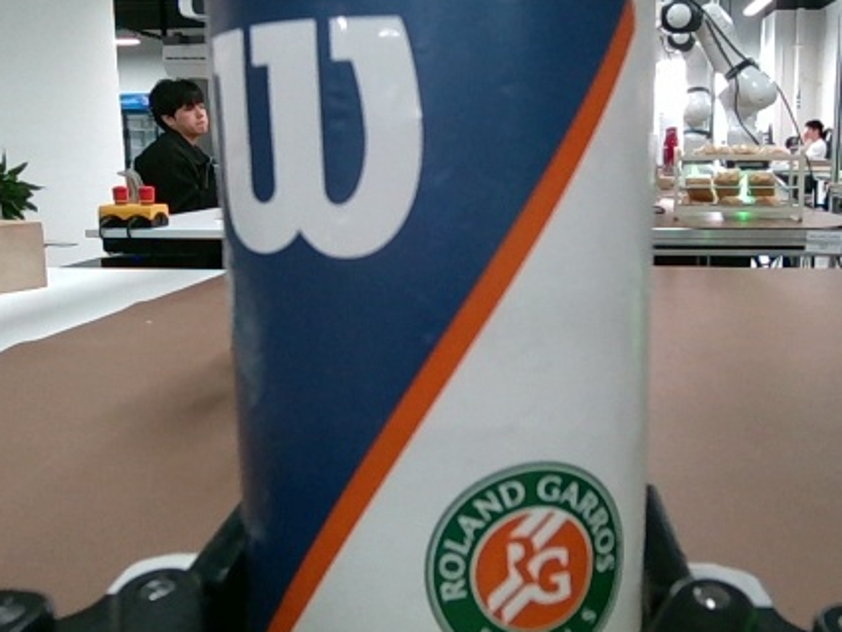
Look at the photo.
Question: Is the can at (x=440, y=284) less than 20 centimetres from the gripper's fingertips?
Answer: yes

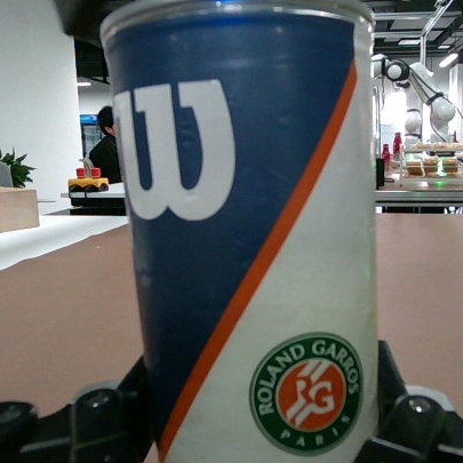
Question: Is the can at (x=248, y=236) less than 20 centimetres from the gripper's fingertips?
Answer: yes

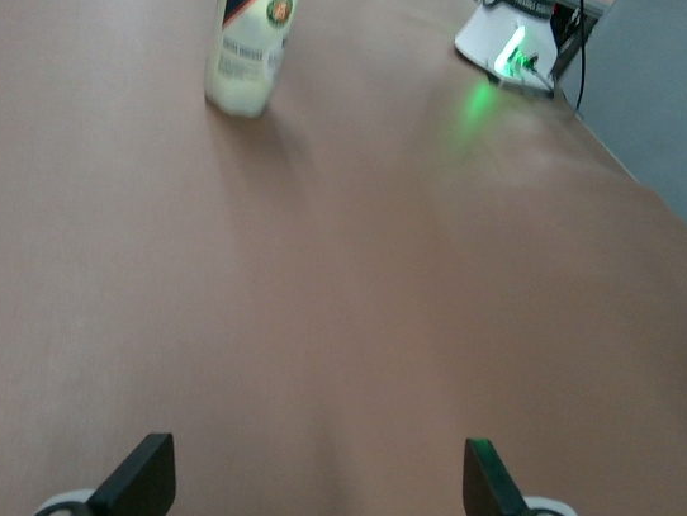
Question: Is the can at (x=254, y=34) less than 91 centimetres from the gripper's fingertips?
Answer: yes

